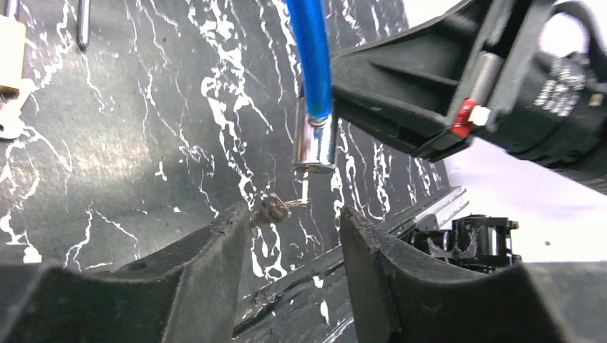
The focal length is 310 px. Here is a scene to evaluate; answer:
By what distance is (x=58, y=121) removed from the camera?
8.49 inches

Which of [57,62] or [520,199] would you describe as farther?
[520,199]

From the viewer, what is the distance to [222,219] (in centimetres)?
12.1

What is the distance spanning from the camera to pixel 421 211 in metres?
0.56

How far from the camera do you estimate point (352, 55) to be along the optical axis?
17.2 centimetres

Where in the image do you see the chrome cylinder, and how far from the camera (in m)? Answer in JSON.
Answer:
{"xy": [316, 143], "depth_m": 0.162}

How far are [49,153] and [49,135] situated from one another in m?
0.01

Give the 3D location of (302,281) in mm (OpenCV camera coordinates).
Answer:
(5, 119, 346)

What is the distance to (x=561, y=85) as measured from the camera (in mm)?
159

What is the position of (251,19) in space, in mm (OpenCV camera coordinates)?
(-54, -181, 359)

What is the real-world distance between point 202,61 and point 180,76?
0.03m

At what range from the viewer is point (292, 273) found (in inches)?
13.30

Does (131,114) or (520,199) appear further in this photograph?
(520,199)

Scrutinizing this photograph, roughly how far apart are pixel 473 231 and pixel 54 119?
18.77 inches

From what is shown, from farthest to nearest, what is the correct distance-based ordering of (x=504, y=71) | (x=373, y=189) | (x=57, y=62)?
(x=373, y=189)
(x=57, y=62)
(x=504, y=71)

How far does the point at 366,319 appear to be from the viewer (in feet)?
0.29

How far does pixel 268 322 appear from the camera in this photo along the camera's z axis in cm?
30.8

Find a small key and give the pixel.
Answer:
[275, 209]

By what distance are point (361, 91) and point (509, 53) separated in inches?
3.08
